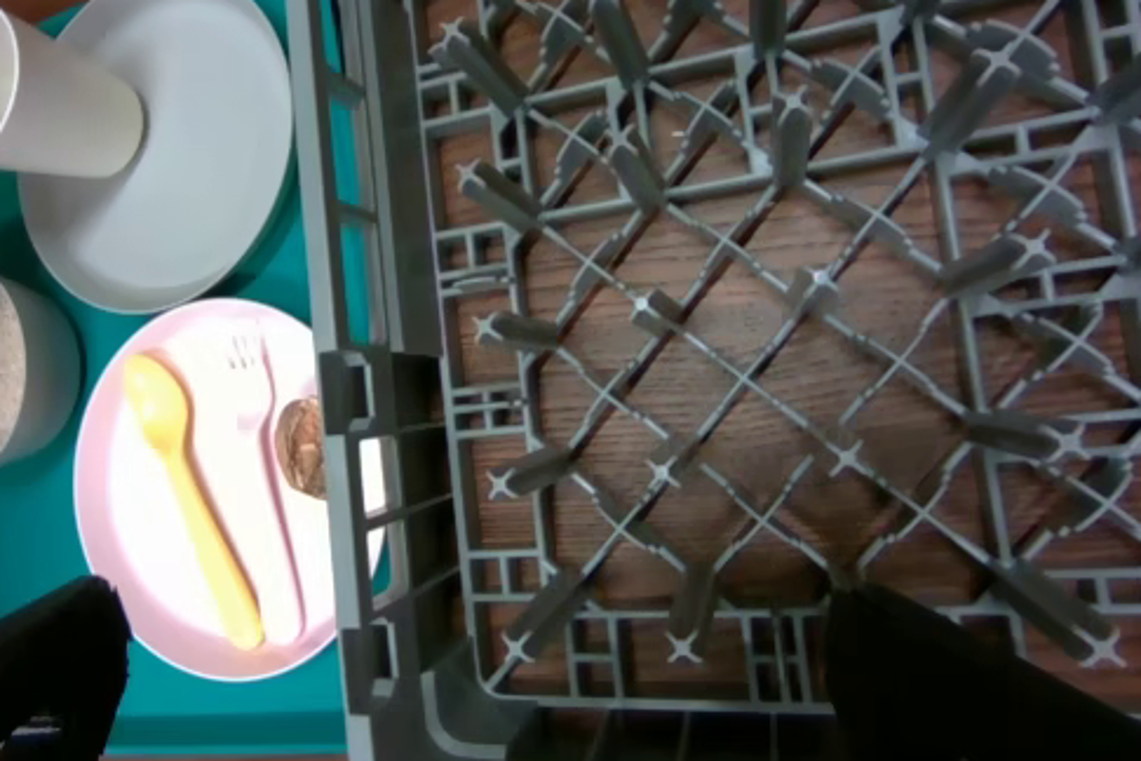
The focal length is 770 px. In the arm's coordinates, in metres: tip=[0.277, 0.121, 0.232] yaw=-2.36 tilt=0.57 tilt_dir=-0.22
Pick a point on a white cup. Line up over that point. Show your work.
White cup: pixel (50, 123)
Where the gripper would land: (661, 452)
Gap right in the image: about -0.281 m
Gap up in the image: about 0.151 m
Image right, in the arm's axes = (cos(yaw), sin(yaw)) = (cos(-2.36), sin(-2.36)) = (-0.710, -0.704)
Image up, in the arm's axes = (-sin(yaw), cos(yaw)) = (0.704, -0.710)
Move = gap right * image right + gap up * image up = -0.281 * (-0.710, -0.704) + 0.151 * (0.704, -0.710) = (0.306, 0.091) m
Goal = tip + move = (0.277, 0.121) + (0.306, 0.091) = (0.583, 0.212) m
Distance to move = sqrt(0.306^2 + 0.091^2) = 0.319 m
Already lined up (within 0.02 m)? 0.319 >= 0.02, so no
